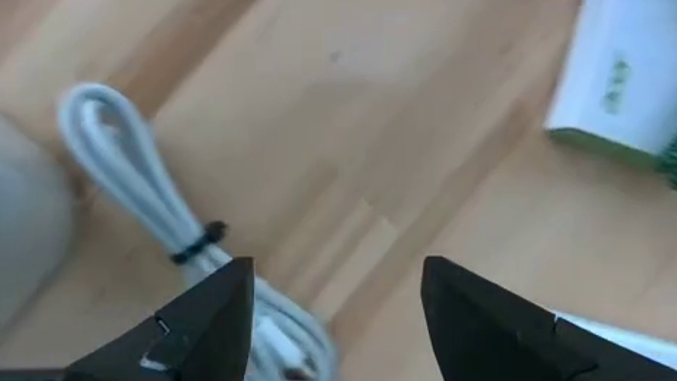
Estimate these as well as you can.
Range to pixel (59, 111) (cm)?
Approximately 13.9 centimeters.
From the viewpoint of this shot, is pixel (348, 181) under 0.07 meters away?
No.
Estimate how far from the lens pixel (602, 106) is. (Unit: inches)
Roughly 6.4 inches.
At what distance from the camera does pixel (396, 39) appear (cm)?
16.2 centimeters, roughly.
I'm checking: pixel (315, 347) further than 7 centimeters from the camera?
Yes.
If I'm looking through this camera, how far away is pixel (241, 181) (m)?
I'd estimate 0.152 meters.
